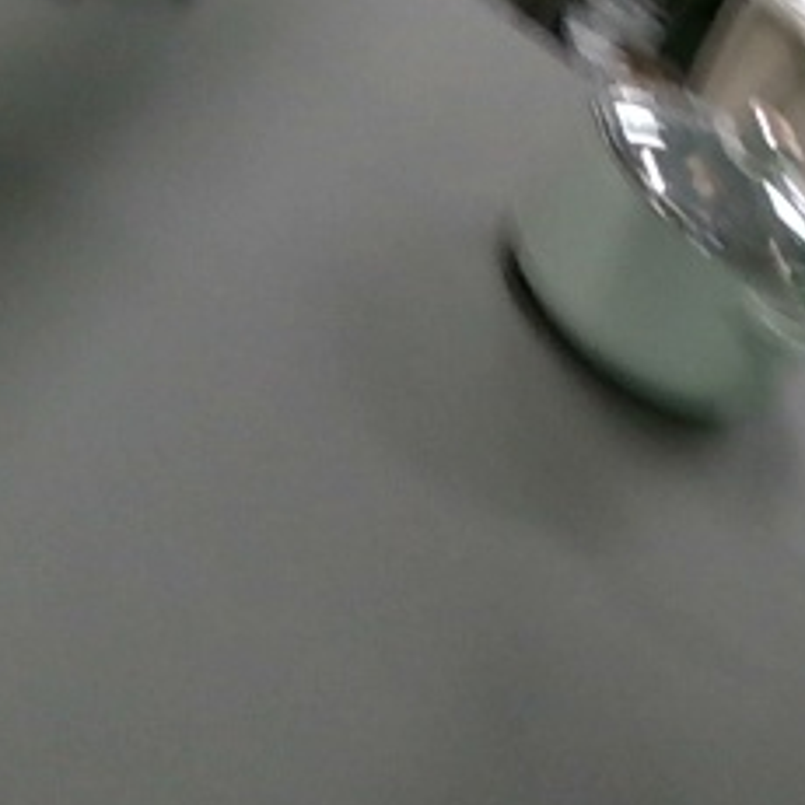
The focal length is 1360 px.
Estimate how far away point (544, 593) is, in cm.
77.2
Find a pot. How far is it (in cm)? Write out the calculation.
Location: (680, 246)
Opposite edges: (577, 138), (802, 363)
Apparent size = √((802 - 577)² + (363 - 138)²) = 318 px
Physical size ≈ 22.7 cm
Depth = focal length × physical size / apparent size = 1360 × 22.7 / 318 = 97.1 cm
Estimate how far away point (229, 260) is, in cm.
82.7
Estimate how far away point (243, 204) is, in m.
0.883
